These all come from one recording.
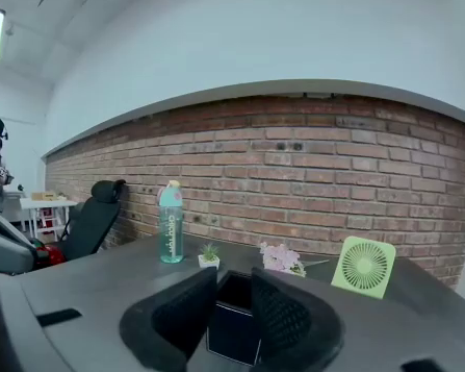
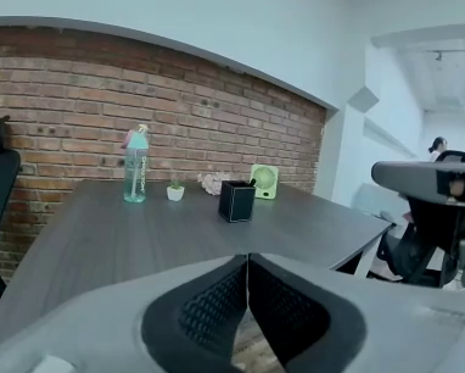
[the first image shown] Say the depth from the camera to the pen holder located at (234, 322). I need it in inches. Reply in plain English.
About 6.5 inches.
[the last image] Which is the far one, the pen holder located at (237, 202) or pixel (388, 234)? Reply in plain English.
pixel (388, 234)
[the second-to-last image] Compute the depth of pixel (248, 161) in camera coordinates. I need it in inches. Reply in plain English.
Approximately 27.5 inches.
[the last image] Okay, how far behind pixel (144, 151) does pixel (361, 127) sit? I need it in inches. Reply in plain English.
Close to 33.3 inches.
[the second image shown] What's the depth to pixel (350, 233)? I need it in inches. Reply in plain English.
Estimated at 22.9 inches.
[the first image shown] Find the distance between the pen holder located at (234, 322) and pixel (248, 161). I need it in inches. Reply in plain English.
They're about 24.1 inches apart.
